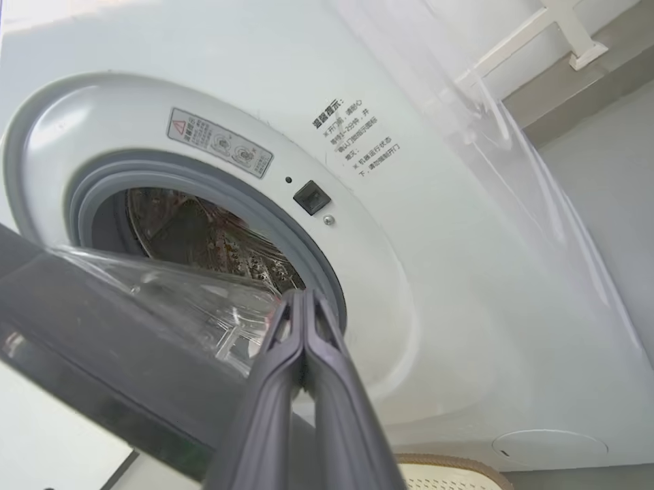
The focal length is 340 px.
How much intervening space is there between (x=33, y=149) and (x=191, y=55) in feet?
0.724

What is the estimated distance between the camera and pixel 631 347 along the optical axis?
27.6cm

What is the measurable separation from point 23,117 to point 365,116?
28.9 centimetres

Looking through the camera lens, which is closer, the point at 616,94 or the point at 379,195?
the point at 379,195

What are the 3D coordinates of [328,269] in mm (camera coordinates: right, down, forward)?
(0, 22, 298)

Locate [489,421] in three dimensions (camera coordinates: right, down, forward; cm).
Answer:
(17.0, 18.6, 36.6)

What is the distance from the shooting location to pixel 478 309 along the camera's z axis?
26.7 cm

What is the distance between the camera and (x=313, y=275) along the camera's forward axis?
0.292 meters

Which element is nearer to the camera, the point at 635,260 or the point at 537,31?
the point at 635,260

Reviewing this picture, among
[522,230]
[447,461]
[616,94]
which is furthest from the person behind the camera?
[616,94]

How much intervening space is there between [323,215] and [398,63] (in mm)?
119

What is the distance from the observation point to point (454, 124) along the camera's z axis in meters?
0.201

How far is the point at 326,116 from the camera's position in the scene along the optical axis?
195 mm

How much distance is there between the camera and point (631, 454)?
34.7 centimetres

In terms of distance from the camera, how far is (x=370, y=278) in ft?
0.965

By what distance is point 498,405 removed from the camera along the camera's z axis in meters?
0.342

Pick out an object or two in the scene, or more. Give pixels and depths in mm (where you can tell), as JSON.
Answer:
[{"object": "washing machine", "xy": [436, 285], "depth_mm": 261}, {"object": "steel drum", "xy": [197, 239]}, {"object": "grey rubber ring", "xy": [96, 197]}]

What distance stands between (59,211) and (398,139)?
356mm
